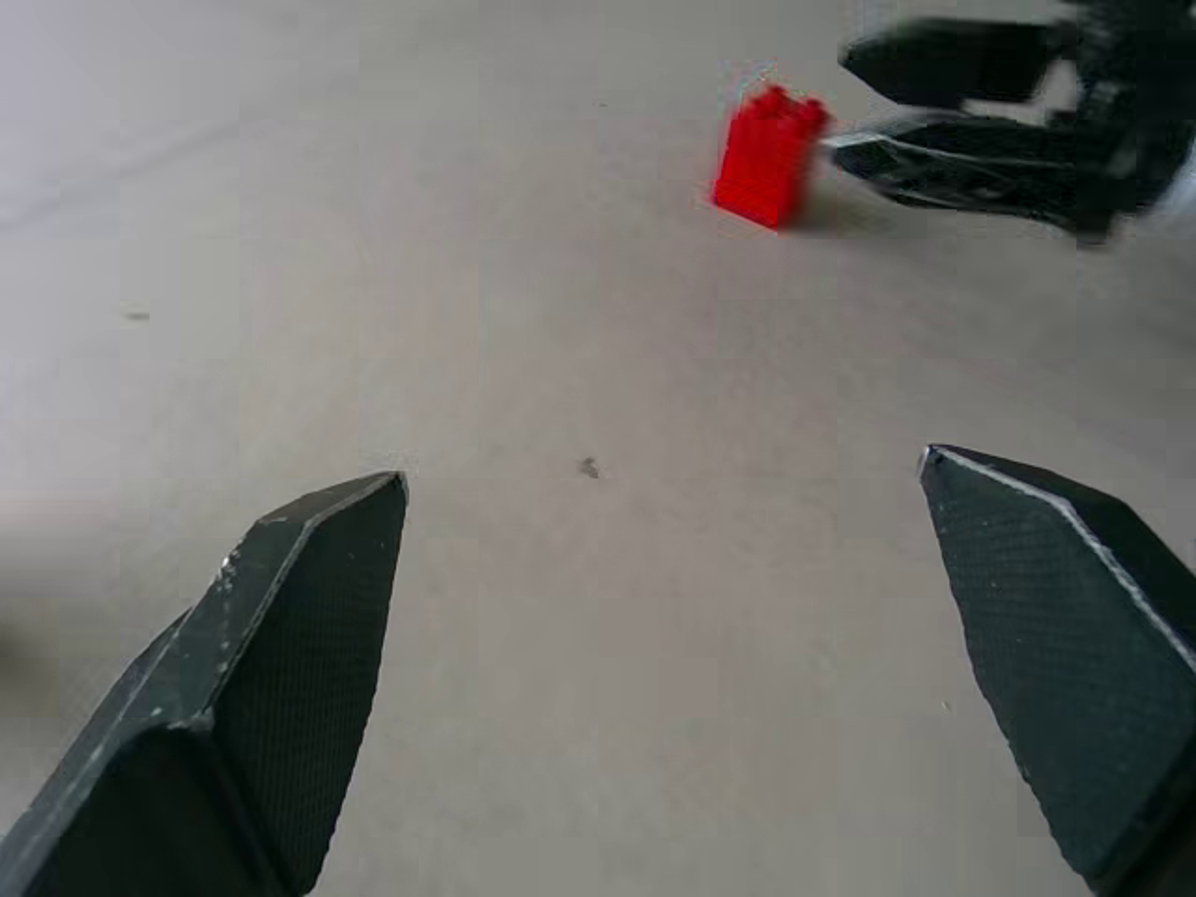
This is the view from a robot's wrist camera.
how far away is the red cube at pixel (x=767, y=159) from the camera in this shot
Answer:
271 millimeters, roughly.
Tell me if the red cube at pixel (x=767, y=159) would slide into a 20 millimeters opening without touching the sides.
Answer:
no
